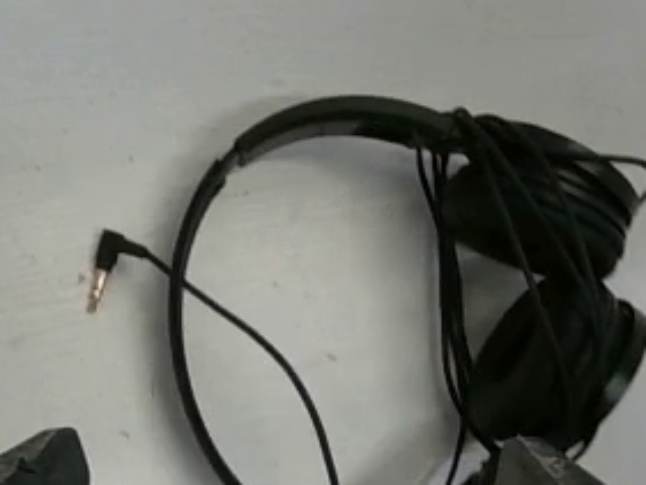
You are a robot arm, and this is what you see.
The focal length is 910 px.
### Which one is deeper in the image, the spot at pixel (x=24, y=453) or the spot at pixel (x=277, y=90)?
the spot at pixel (x=277, y=90)

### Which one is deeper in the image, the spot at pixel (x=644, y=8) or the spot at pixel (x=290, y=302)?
the spot at pixel (x=644, y=8)

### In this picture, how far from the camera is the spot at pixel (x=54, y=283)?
12.0 in

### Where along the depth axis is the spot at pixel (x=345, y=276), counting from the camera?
13.6 in

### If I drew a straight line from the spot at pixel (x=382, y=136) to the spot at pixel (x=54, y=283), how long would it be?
5.0 in

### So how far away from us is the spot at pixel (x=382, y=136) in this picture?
13.1 in

